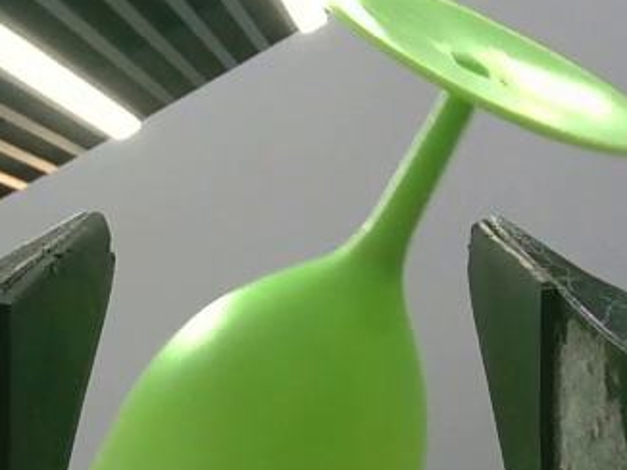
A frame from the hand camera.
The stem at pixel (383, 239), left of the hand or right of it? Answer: Right
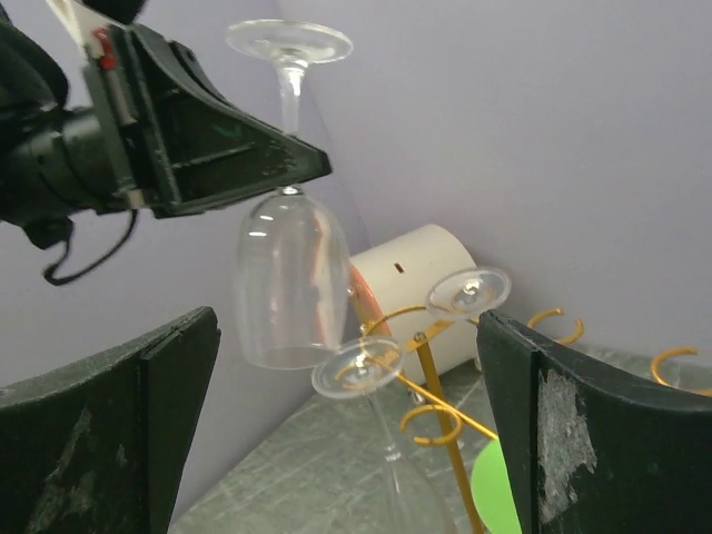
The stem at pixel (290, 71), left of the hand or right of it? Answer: Left
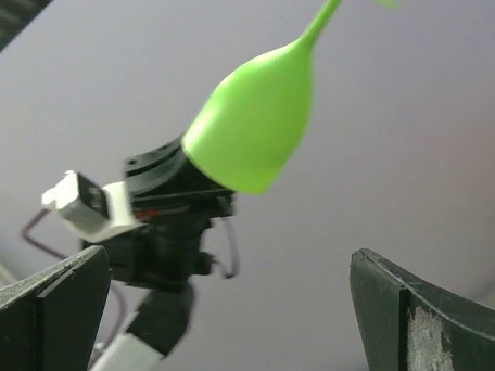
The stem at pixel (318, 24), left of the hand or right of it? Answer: Right
